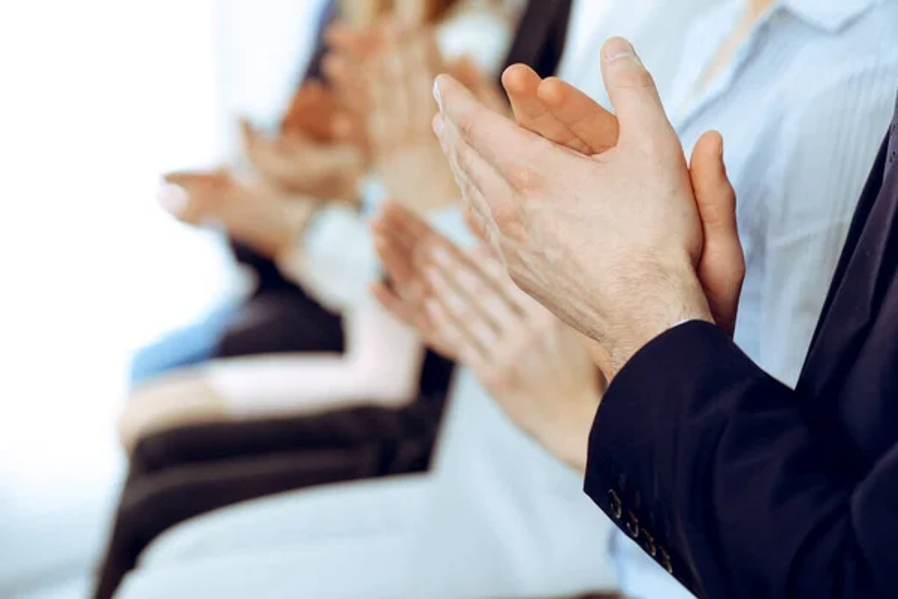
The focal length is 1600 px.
Q: Can you tell how far the suit jacket cuff is from the camera? (in centimetres) Round it. Tell me briefly.
A: Estimated at 87cm.
